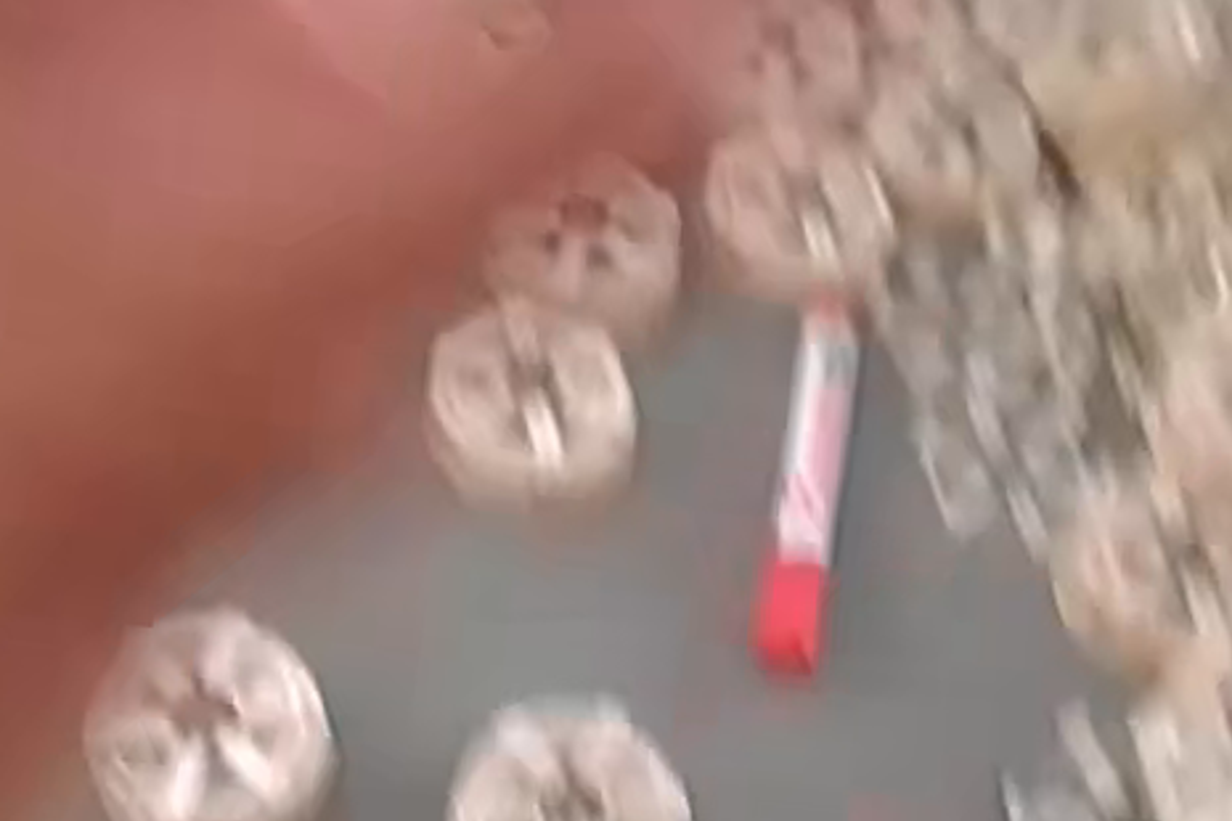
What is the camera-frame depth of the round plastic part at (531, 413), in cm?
52.3
